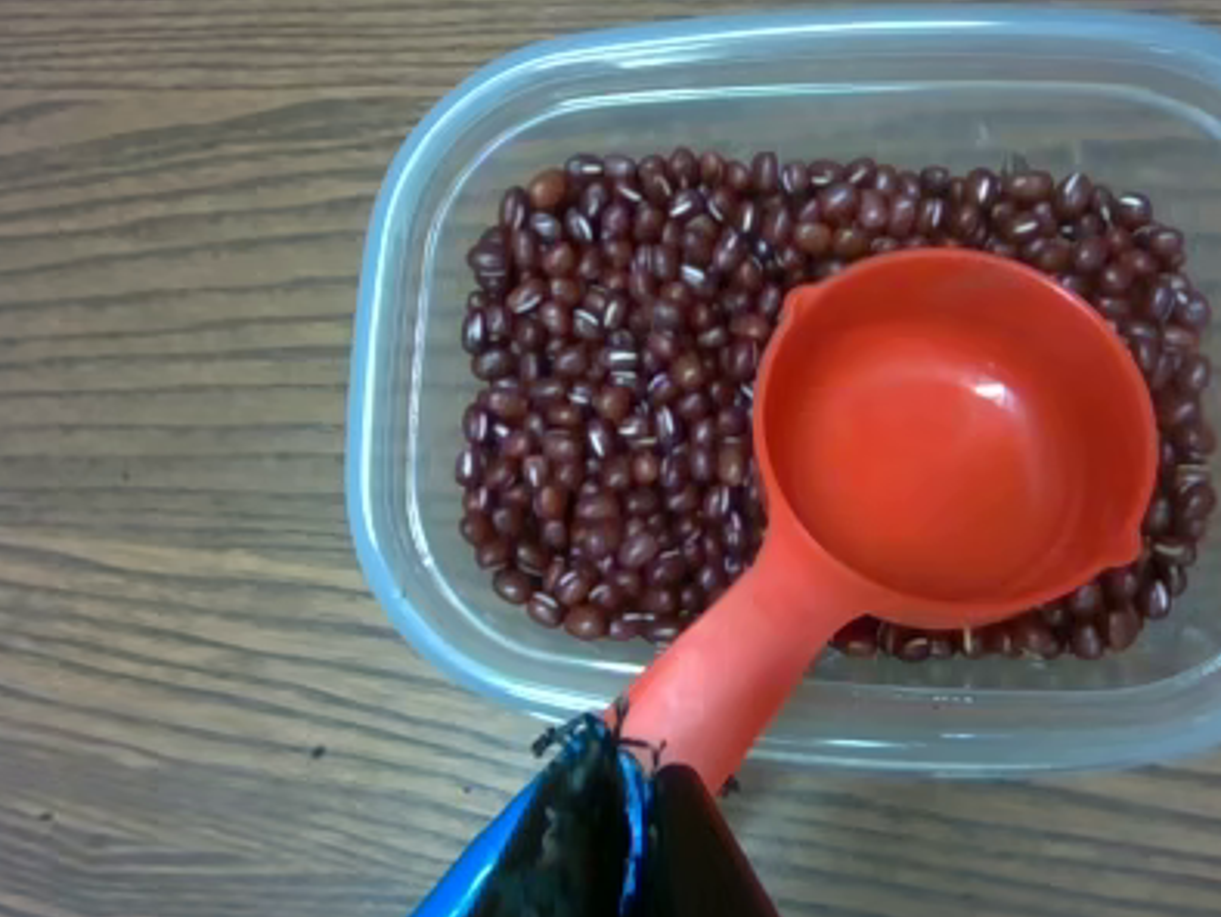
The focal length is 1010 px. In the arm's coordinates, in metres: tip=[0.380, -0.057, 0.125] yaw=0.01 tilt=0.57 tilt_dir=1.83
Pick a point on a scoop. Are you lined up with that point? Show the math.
Scoop: pixel (952, 419)
Going straight down, the gripper lands at: (740, 671)
Gap right in the image ≈ 0.038 m
Gap up in the image ≈ 0.046 m
Image right, in the arm's axes = (cos(yaw), sin(yaw)) = (cos(0.01), sin(0.01)) = (1.000, 0.010)
Image up, in the arm's axes = (-sin(yaw), cos(yaw)) = (-0.010, 1.000)
Move = gap right × image right + gap up × image up = 0.038 × (1.000, 0.010) + 0.046 × (-0.010, 1.000) = (0.038, 0.046) m
Goal = tip + move = (0.380, -0.057) + (0.038, 0.046) = (0.418, -0.011) m
Length of the move = √(0.038² + 0.046²) = 0.060 m
Lined up (within 0.02 m)? 0.060 ≥ 0.02, so no
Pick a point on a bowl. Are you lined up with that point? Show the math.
Bowl: pixel (1132, 97)
Going straight down, the gripper lands at: (740, 671)
Gap right in the image ≈ 0.069 m
Gap up in the image ≈ 0.097 m
Image right, in the arm's axes = (cos(yaw), sin(yaw)) = (cos(0.01), sin(0.01)) = (1.000, 0.010)
Image up, in the arm's axes = (-sin(yaw), cos(yaw)) = (-0.010, 1.000)
Move = gap right × image right + gap up × image up = 0.069 × (1.000, 0.010) + 0.097 × (-0.010, 1.000) = (0.068, 0.098) m
Goal = tip + move = (0.380, -0.057) + (0.068, 0.098) = (0.448, 0.041) m
Length of the move = √(0.068² + 0.098²) = 0.119 m
Lined up (within 0.02 m)? 0.119 ≥ 0.02, so no
